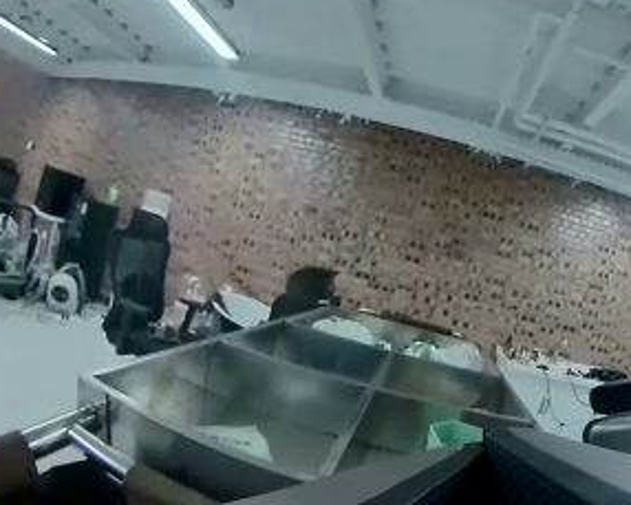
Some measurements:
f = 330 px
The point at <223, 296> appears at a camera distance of 2.8 meters.
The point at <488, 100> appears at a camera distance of 2.4 meters.
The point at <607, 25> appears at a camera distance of 1.1 meters.
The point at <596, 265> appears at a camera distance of 2.1 meters.
